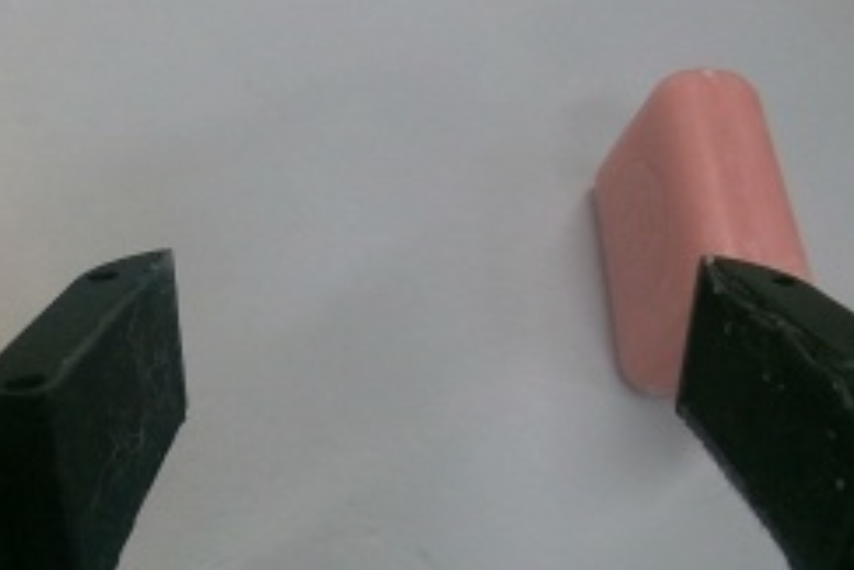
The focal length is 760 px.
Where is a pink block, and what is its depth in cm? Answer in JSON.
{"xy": [694, 201], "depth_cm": 18.2}
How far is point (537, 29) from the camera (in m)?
0.272
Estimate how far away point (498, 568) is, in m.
0.186
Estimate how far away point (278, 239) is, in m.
0.218
